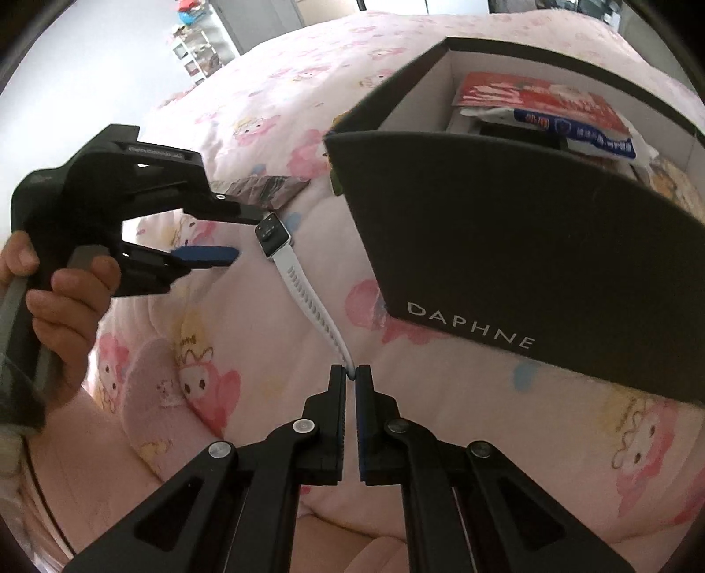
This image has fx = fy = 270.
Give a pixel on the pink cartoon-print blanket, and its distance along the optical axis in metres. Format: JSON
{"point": [264, 89], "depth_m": 0.404}
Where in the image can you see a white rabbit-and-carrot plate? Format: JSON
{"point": null}
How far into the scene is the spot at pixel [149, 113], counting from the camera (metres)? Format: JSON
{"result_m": 1.364}
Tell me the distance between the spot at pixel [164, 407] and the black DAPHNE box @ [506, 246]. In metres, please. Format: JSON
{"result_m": 0.219}
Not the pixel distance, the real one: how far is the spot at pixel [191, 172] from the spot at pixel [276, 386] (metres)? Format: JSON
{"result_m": 0.135}
